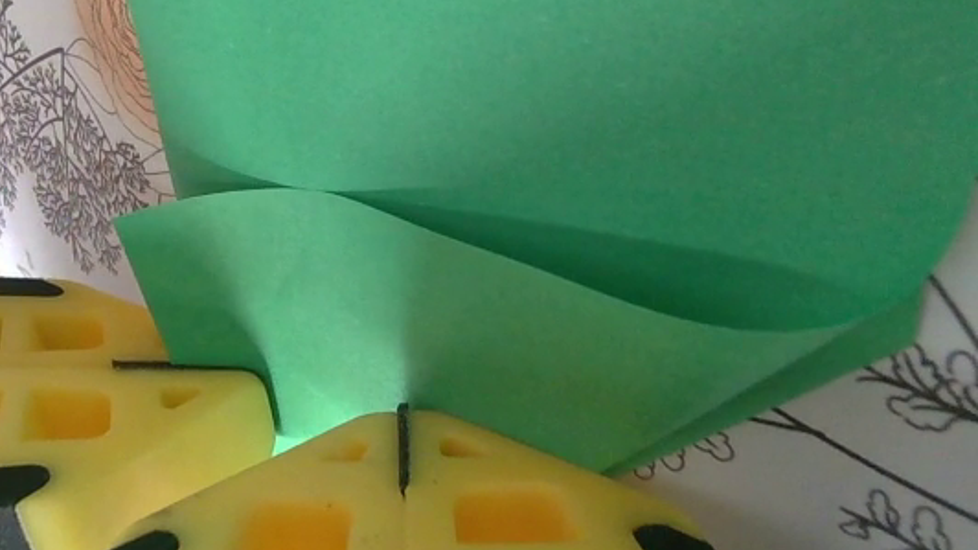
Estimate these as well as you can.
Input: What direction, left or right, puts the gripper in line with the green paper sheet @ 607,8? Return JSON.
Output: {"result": "right"}
